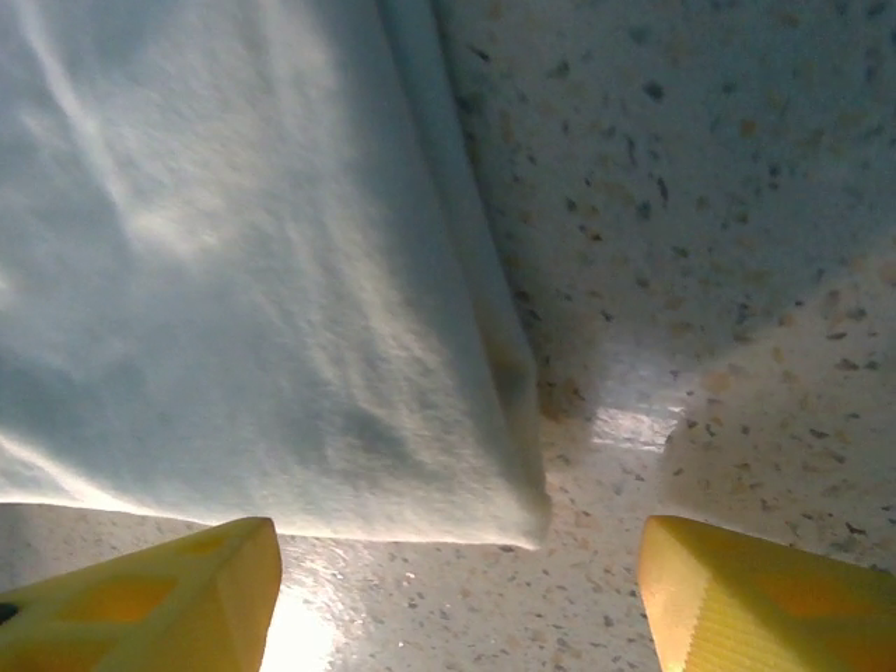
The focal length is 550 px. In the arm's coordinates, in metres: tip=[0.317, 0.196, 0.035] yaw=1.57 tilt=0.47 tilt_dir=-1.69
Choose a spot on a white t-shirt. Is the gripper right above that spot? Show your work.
White t-shirt: at (525, 521)
Spot straight below the gripper: (494, 492)
Offset right in the picture ~ 0.006 m
Offset up in the picture ~ -0.005 m
Picture right, in the arm's axes = (cos(yaw), sin(yaw)) = (cos(1.57), sin(1.57)) = (0.001, 1.000)
Picture up, in the arm's axes = (-sin(yaw), cos(yaw)) = (-1.000, 0.001)
Move = offset right * picture right + offset up * picture up = 0.006 * (0.001, 1.000) + (-0.005) * (-1.000, 0.001) = (0.005, 0.006) m
New position = tip + move = (0.317, 0.196) + (0.005, 0.006) = (0.322, 0.202) m
Length of the move = sqrt(0.005**2 + 0.006**2) = 0.008 m
Lined up (within 0.02 m)? 0.008 < 0.02, so yes
